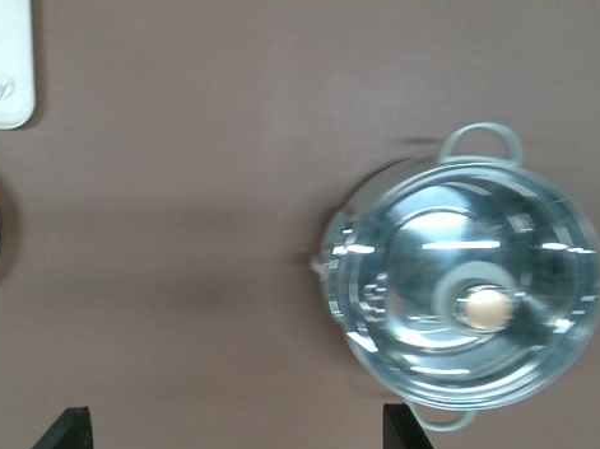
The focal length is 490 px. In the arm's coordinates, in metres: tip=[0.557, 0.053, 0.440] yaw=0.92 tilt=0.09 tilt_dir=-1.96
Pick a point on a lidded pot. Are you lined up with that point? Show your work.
Lidded pot: at (469, 299)
Where the gripper would land: (288, 234)
Offset right in the picture: about 0.159 m
Offset up in the picture: about -0.031 m
Picture right, in the arm's axes = (cos(yaw), sin(yaw)) = (cos(0.92), sin(0.92)) = (0.606, 0.796)
Picture up, in the arm's axes = (-sin(yaw), cos(yaw)) = (-0.796, 0.606)
Move = offset right * picture right + offset up * picture up = 0.159 * (0.606, 0.796) + (-0.031) * (-0.796, 0.606) = (0.121, 0.108) m
New position = tip + move = (0.557, 0.053) + (0.121, 0.108) = (0.678, 0.161) m
Length of the move = sqrt(0.121^2 + 0.108^2) = 0.162 m
Lined up (within 0.02 m)? 0.162 >= 0.02, so no
